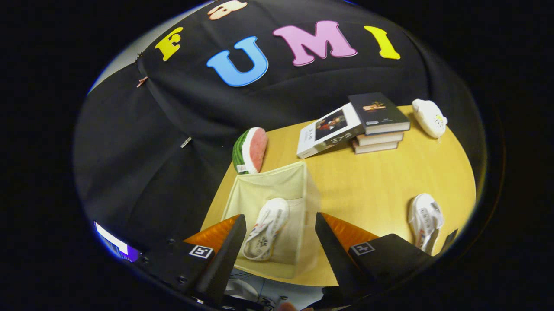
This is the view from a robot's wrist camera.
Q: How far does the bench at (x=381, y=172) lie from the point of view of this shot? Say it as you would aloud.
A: fourteen inches
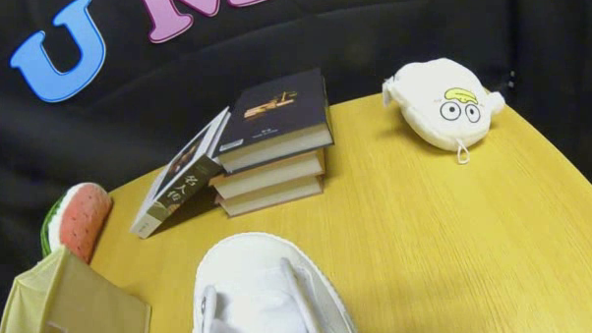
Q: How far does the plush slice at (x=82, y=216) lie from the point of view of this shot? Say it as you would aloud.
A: twenty-five inches
